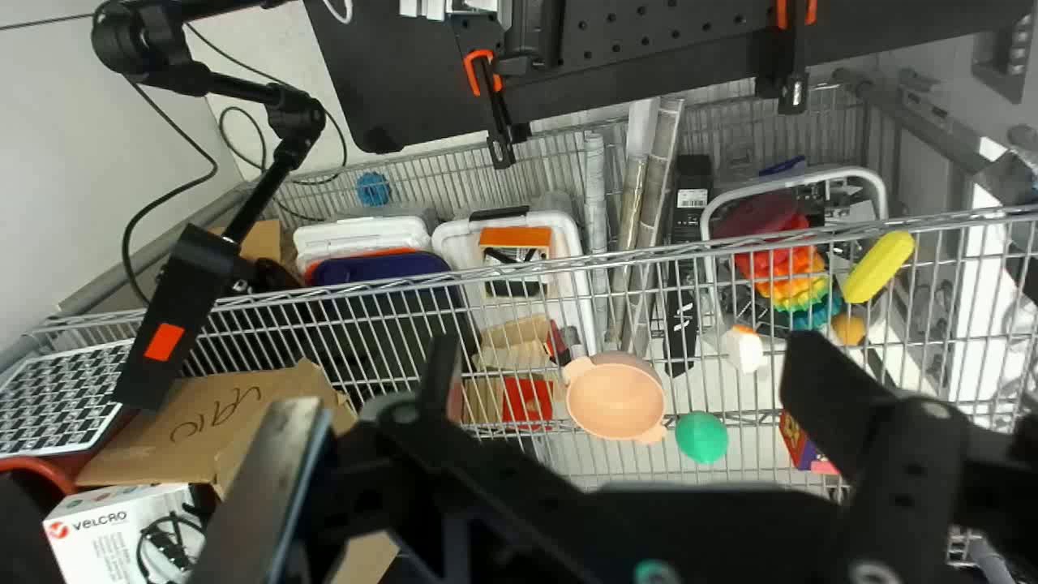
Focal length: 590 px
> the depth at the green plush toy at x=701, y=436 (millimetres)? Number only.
752
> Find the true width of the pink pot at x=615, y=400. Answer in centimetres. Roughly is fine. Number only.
12
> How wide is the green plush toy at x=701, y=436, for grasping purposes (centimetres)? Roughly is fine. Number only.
6
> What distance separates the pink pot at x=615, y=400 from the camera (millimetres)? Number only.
719
